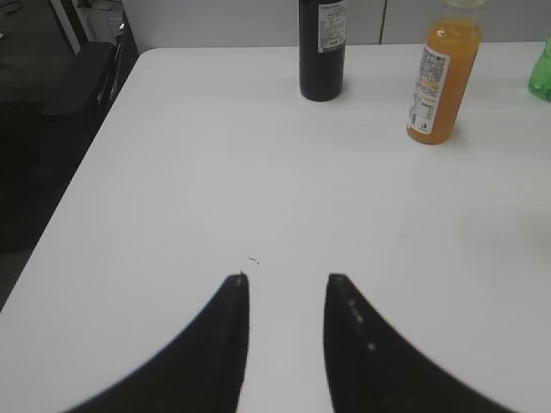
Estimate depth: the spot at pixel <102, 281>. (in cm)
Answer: 40.4 centimetres
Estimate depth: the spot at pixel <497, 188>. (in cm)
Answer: 45.5 centimetres
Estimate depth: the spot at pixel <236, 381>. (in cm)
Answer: 9.9 centimetres
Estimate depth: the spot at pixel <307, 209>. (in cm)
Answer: 45.1 centimetres
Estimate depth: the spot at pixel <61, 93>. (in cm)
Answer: 65.2 centimetres
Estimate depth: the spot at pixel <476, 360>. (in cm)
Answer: 33.6 centimetres
